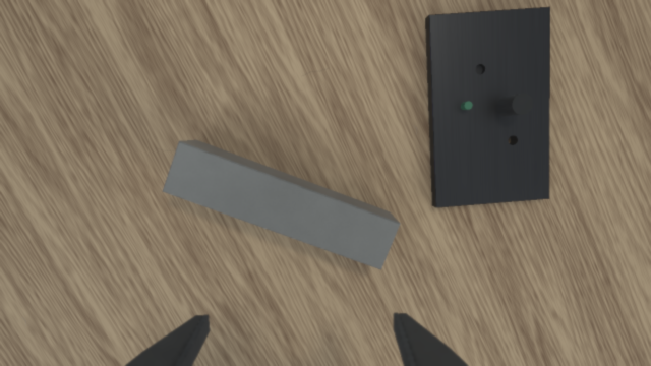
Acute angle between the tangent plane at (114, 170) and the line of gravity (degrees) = 90
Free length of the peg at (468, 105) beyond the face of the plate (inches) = 0.3
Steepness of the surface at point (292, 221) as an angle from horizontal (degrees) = 0
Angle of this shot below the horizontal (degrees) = 82
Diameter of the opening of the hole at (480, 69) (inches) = 0.3
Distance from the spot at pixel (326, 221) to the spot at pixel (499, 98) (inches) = 5.7
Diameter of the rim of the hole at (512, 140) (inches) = 0.3
